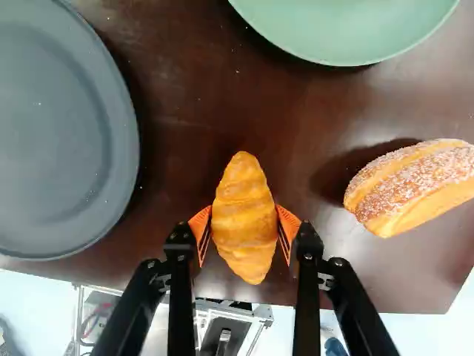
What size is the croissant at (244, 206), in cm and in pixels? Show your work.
Physical size ≈ 12.7 cm
Opposite edges: (244, 151), (244, 279)
Size in the image = 279 - 151 = 128 px
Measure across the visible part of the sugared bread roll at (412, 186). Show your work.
Physical size ≈ 6.9 cm
Opposite edges: (397, 150), (428, 220)
Size in the image = √((428 - 397)² + (220 - 150)²) = 77 px
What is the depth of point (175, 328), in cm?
8.4
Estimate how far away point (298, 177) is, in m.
0.192
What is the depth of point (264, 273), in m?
0.177
